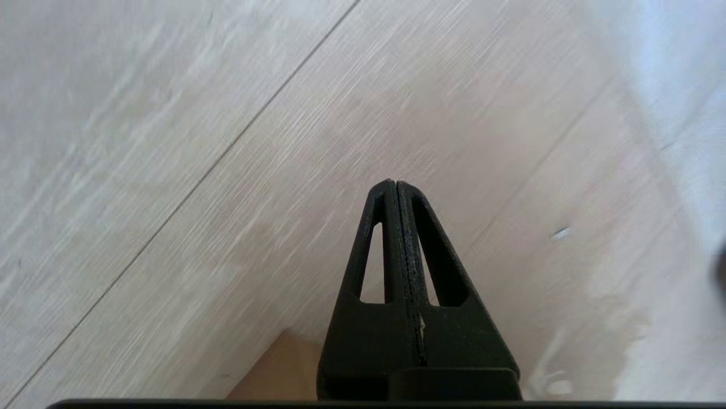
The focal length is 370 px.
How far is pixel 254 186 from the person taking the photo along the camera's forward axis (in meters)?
0.288

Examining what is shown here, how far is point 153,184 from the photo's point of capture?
0.265 metres

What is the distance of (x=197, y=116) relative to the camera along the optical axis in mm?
264

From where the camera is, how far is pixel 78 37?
8.89 inches

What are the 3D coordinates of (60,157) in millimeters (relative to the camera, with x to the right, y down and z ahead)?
(-192, -36, 239)

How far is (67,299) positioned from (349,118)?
0.793ft

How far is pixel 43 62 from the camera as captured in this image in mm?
222

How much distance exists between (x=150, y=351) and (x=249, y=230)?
0.122 m

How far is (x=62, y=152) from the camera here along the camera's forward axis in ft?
0.781

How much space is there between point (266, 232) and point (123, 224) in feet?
0.325

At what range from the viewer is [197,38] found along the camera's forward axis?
251mm

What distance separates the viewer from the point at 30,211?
0.789ft

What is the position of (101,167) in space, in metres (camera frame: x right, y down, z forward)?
(-0.173, -0.031, 0.249)

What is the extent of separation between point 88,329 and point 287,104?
0.223 m

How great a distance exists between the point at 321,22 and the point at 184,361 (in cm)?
28.4

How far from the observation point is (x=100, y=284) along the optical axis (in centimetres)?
26.9

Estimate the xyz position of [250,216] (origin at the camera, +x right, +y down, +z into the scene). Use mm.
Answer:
(-84, 3, 288)

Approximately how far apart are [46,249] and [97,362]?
9.4 centimetres
